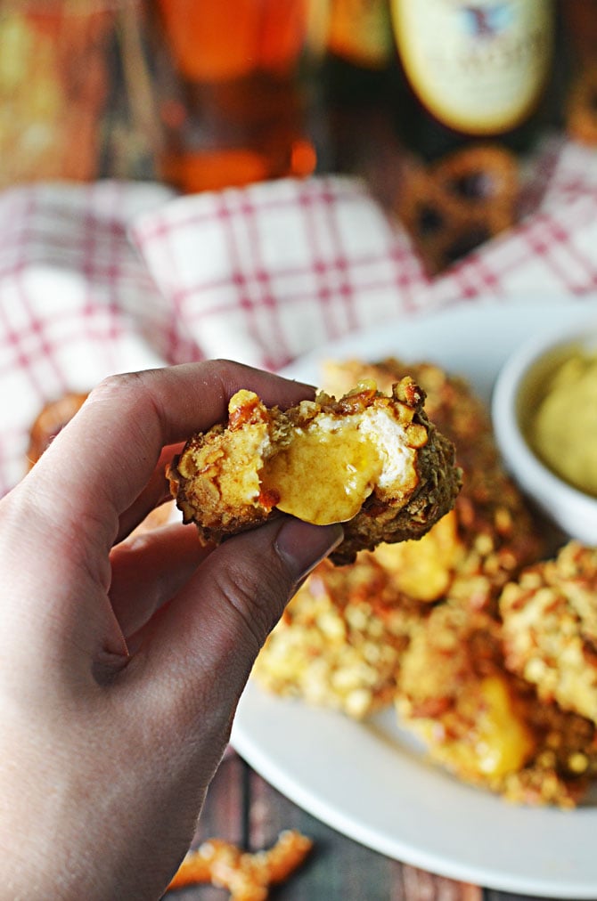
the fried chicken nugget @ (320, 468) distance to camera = 33 cm
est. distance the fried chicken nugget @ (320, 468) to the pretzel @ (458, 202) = 33 cm
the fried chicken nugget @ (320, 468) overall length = 6 cm
